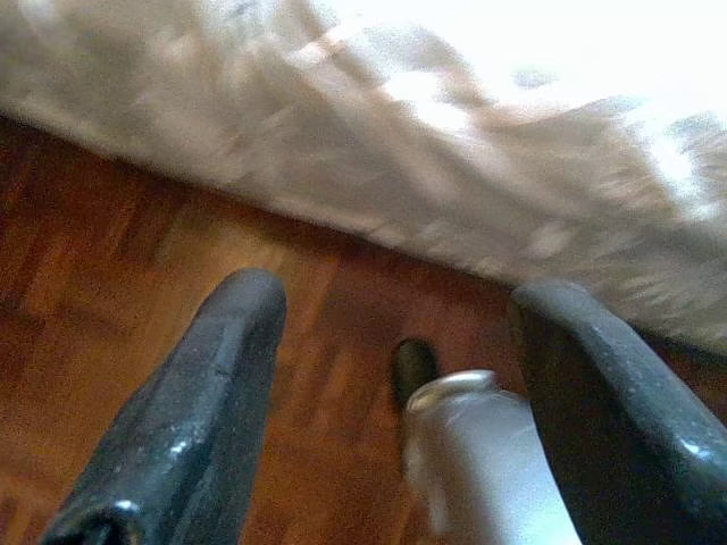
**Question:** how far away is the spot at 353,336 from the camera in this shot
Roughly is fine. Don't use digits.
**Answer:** Sixty-eight centimetres.

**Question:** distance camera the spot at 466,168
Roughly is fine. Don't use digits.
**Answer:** Thirty centimetres.

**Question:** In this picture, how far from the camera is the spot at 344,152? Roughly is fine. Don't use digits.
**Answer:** Thirty-two centimetres.

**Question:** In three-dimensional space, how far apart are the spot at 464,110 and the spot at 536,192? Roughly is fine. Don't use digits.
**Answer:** Seven centimetres.

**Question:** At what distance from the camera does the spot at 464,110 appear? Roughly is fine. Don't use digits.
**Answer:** Twenty-nine centimetres.

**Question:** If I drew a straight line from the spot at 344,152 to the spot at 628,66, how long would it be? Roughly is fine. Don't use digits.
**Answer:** Eighteen centimetres.

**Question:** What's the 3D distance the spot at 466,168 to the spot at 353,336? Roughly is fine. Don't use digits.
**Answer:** Forty-two centimetres.

